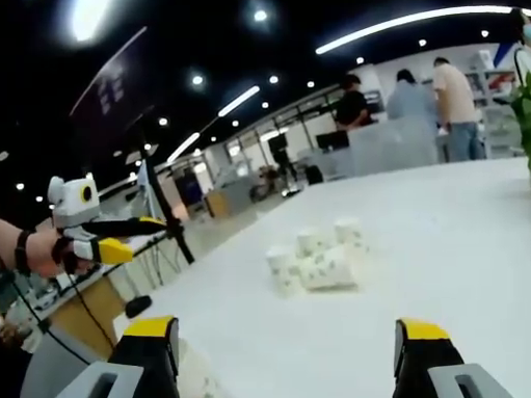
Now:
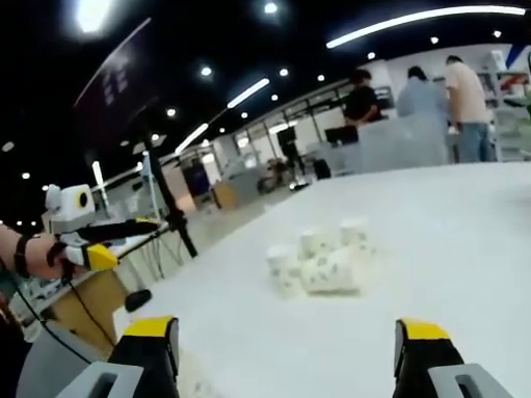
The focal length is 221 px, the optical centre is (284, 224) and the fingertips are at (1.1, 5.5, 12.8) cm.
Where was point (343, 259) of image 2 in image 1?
[340, 256]
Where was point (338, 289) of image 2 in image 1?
[336, 284]
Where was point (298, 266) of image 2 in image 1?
[297, 264]
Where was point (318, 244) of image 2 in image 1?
[315, 243]
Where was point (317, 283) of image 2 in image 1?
[316, 279]
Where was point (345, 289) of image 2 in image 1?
[343, 284]
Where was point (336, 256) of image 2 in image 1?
[332, 253]
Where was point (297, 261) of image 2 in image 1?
[296, 259]
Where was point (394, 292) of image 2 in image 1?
[389, 286]
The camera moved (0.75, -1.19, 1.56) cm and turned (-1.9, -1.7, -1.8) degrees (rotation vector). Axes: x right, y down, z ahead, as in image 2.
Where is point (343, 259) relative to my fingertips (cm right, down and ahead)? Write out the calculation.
Match in image 1: (340, 256)
Lens distortion: small
With the camera's turn undone = (340, 256) rotated by (1.9, 1.7, 1.8) degrees = (346, 251)
Shift in y = 251 − 259 = -8 px, too small to triangulate
Depth by eye ≈ 31.6 cm
Right of the camera ≈ 8.8 cm
Down from the camera ≈ 5.2 cm
Offset = (right, down, depth) − fingertips = (8.8, 5.2, 31.6) − (1.1, 5.5, 12.8) = (7.7, -0.3, 18.8) cm
If I closed now, would that point be between the fingertips? no
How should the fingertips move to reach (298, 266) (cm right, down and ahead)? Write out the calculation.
Match in image 1: (297, 264)
Lens distortion: small
With the camera's turn undone = (297, 264) rotated by (1.9, 1.7, 1.8) degrees = (302, 257)
Shift in y = 257 − 266 = -9 px, too small to triangulate
Depth by eye ≈ 35.4 cm
Right of the camera = (x − centre x) × depth ÷ focal length = (298 − 284) × 35.4 ÷ 221 = 2.2 cm
Down from the camera = (y − centre y) × depth ÷ focal length = (266 − 224) × 35.4 ÷ 221 = 6.7 cm
Offset = (right, down, depth) − fingertips = (2.2, 6.7, 35.4) − (1.1, 5.5, 12.8) = (1.1, 1.2, 22.6) cm
If I closed now, would that point be between the fingertips? no
